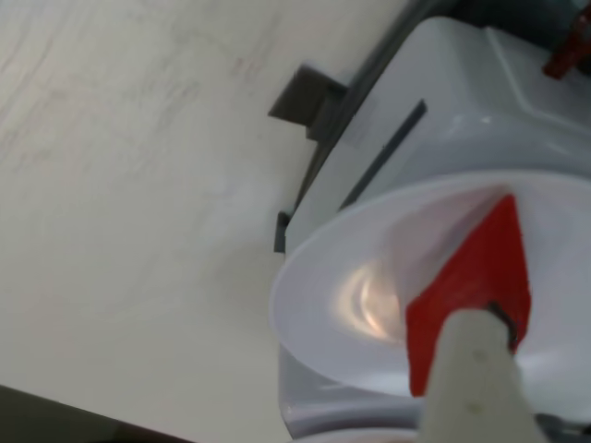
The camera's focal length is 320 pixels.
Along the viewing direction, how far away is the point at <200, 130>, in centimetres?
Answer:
Around 11.6 centimetres.
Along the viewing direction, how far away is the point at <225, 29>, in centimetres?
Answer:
Around 9.9 centimetres.
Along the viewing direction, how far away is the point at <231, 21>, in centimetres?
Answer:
Around 9.8 centimetres.
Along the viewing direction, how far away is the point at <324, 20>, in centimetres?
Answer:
Around 10.0 centimetres.
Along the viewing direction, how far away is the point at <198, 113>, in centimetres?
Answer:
Around 11.3 centimetres.
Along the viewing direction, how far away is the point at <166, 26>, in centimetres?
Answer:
Around 9.8 centimetres.
